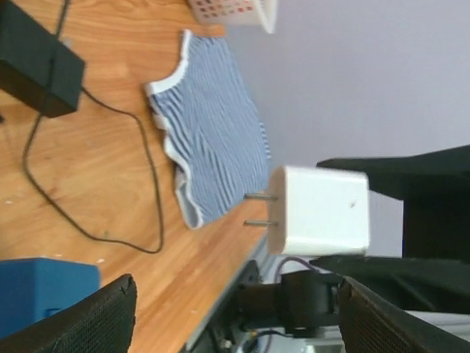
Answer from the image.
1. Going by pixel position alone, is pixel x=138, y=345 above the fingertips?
no
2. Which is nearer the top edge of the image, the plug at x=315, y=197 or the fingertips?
the plug at x=315, y=197
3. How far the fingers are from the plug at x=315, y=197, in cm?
6.2
